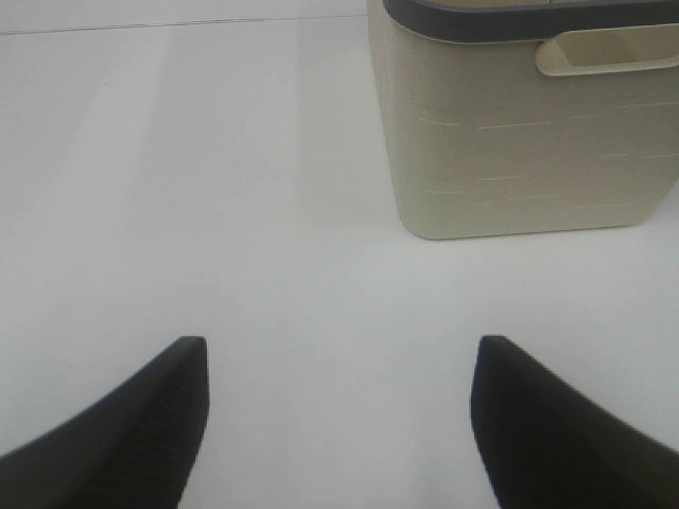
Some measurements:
- the beige bin @ (530, 128) depth value (inches): 13.8
- distant one of the surface at (317, 213), the surface at (581, 479): surface at (317, 213)
- distance camera to the surface at (277, 299) (inches): 16.7
- lens-to-surface at (209, 83) distance (inches): 24.5
- depth to the surface at (82, 406) (inches): 14.7
- the surface at (654, 347) distance from viewpoint (inches): 15.3
- depth reading for the surface at (515, 392) (inches): 3.8
- est. distance the surface at (277, 299) to the surface at (654, 347) (inches): 11.1
